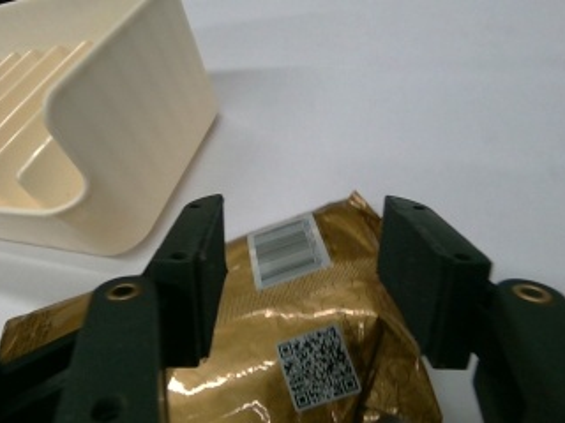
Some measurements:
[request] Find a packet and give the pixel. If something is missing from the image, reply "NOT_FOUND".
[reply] (285, 351)
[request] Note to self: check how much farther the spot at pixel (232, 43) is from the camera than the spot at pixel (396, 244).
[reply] 229 millimetres
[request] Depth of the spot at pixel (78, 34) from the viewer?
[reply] 252 millimetres
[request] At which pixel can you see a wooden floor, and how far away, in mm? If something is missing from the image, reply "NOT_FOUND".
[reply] NOT_FOUND
